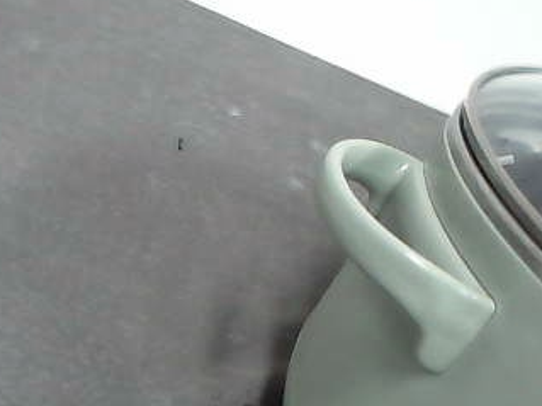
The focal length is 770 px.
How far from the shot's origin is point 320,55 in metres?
0.755

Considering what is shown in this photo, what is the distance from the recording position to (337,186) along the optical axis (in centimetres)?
20.5

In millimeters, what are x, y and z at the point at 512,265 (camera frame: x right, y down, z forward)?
(58, 15, 187)

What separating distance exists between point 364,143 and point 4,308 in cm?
15.7

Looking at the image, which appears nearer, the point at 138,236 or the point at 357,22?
the point at 138,236

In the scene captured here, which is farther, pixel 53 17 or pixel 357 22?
pixel 357 22

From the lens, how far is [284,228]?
0.443 m

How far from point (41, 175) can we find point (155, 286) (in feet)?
0.288

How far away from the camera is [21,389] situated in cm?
26.6

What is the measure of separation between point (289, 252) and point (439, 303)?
23.6 cm

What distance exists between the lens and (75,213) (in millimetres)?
369

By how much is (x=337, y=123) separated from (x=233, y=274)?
273 mm

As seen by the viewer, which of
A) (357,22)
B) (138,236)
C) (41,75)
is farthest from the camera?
(357,22)

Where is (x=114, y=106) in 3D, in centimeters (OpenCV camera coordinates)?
(-9.8, -6.1, 48.4)

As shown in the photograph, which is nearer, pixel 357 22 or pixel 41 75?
pixel 41 75

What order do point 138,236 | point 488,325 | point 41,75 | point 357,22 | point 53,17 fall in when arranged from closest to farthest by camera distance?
1. point 488,325
2. point 138,236
3. point 41,75
4. point 53,17
5. point 357,22

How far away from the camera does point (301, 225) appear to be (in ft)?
1.498

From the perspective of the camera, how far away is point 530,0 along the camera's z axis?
2.386 feet

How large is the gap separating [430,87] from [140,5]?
29.2 centimetres

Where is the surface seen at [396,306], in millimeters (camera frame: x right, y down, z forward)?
(34, 28, 212)

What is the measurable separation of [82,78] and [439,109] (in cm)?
40.5

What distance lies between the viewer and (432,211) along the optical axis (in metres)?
0.220

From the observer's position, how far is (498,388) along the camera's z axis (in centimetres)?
18.5
